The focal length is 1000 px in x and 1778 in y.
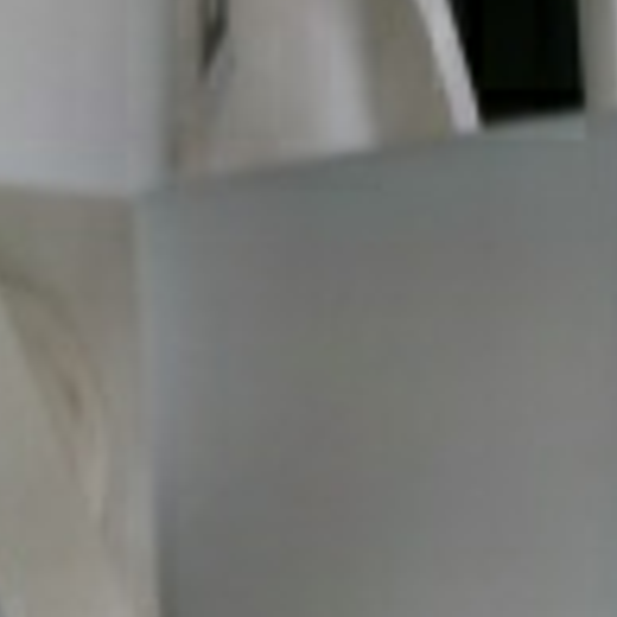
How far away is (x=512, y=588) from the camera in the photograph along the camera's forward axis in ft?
0.255

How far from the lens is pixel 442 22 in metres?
0.143

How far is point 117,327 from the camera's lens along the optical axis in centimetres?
16.4

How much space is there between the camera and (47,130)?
0.076 meters

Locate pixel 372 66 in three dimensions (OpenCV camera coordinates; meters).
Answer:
(0.010, -0.021, 0.155)

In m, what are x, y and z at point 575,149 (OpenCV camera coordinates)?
(0.020, -0.007, 0.074)

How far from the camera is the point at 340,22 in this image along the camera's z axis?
15.4 cm

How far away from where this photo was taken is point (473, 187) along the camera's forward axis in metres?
0.075

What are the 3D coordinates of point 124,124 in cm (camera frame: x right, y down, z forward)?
(-1.4, -0.8, 7.6)

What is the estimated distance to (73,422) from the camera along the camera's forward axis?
16.4 cm

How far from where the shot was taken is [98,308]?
0.163 m

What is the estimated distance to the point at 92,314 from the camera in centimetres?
16.3
